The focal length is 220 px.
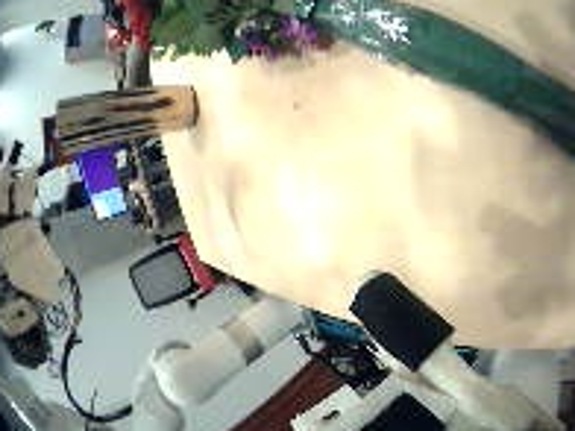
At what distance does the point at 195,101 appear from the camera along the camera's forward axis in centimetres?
42.5

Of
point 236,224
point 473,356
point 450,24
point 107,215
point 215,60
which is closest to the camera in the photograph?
point 450,24

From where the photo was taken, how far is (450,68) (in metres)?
0.095

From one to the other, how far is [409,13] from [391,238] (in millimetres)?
201

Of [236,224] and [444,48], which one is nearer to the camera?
[444,48]

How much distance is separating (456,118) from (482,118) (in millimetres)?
21

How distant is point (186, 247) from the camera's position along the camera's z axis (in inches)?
66.47

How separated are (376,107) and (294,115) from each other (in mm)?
106

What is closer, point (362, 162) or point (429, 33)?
point (429, 33)

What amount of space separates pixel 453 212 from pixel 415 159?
0.058 m

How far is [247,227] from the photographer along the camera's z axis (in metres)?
0.426

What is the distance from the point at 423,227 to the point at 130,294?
8.221ft

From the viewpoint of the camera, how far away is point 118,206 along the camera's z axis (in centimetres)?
181.6

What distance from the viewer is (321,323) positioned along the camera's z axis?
455 millimetres

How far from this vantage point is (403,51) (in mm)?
107

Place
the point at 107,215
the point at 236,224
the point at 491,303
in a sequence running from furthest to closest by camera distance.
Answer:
the point at 107,215 > the point at 236,224 > the point at 491,303

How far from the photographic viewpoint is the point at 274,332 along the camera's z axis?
0.429 meters

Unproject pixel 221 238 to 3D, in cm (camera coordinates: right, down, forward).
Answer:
(-16.4, 6.0, 55.0)

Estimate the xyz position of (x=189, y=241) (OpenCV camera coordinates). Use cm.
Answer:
(-76.7, 22.0, 169.3)

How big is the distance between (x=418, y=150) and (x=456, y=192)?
0.049 metres

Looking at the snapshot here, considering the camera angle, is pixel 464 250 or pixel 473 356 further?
pixel 473 356

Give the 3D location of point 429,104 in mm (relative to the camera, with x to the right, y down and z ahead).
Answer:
(115, -88, 143)

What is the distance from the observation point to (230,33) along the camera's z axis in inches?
6.48
